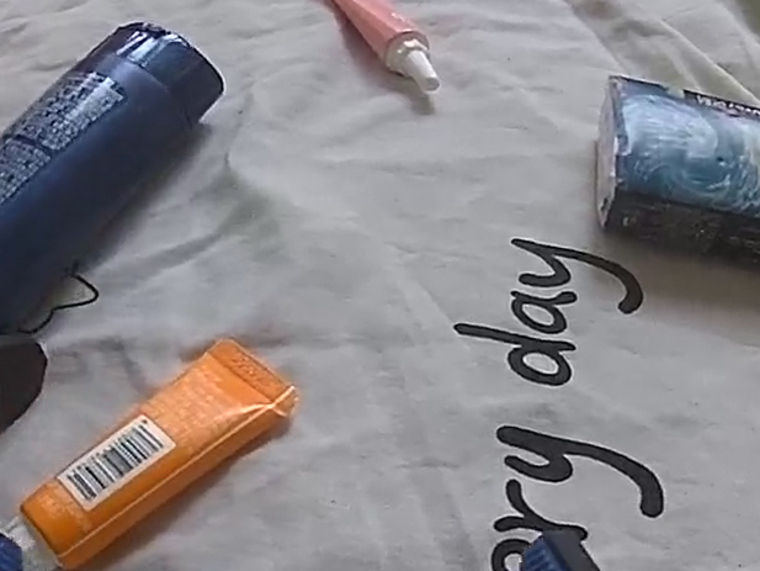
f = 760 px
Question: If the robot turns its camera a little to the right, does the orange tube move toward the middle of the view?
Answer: no

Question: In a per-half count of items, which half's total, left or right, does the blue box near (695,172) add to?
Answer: right

